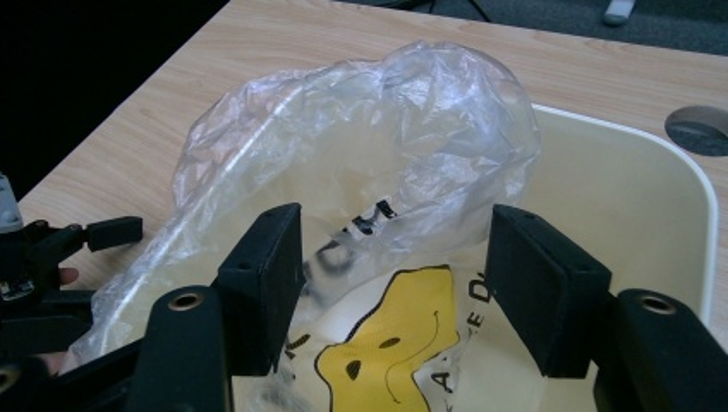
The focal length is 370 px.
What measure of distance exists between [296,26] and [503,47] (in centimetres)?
24.1

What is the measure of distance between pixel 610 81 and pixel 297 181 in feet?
0.961

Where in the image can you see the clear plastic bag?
(361, 155)

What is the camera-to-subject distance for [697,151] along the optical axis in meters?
0.267

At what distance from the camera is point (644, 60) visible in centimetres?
31.6

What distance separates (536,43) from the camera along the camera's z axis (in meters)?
0.352

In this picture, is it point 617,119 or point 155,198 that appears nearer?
point 617,119

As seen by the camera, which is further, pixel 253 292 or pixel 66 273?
pixel 66 273

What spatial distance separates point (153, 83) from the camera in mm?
446

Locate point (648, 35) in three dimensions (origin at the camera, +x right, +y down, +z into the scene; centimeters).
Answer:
(91.2, -54.6, 118.5)

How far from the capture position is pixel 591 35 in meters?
1.233

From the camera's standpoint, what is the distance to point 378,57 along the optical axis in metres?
0.387

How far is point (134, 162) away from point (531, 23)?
139.3 cm

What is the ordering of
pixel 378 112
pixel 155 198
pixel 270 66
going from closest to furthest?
pixel 378 112 → pixel 155 198 → pixel 270 66

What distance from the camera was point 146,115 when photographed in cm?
41.7

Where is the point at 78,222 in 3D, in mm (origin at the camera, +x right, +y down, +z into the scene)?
(-274, 16, 356)

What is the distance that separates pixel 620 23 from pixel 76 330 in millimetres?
1583

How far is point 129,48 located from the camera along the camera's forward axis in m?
0.938
